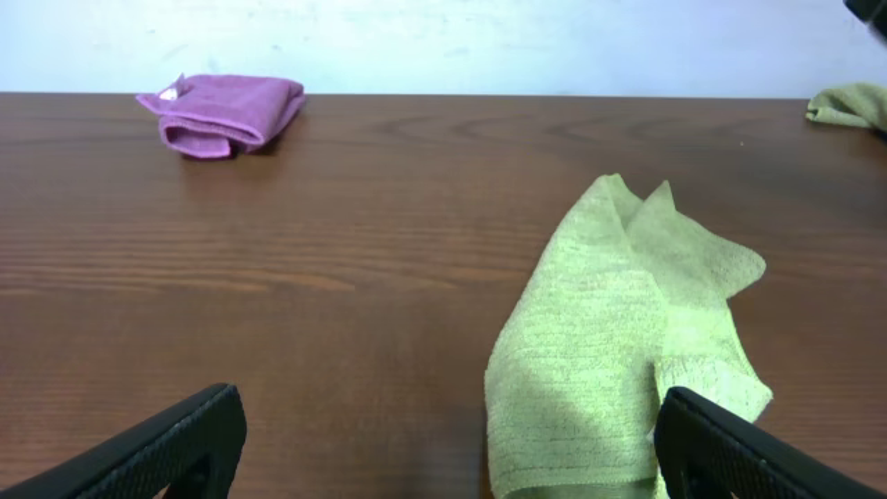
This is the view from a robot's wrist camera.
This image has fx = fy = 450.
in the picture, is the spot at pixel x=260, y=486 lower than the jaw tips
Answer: yes
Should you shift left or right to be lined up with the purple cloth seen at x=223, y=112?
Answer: left
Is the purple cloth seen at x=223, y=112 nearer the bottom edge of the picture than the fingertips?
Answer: no
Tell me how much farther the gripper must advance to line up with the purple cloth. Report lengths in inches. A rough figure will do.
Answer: 15
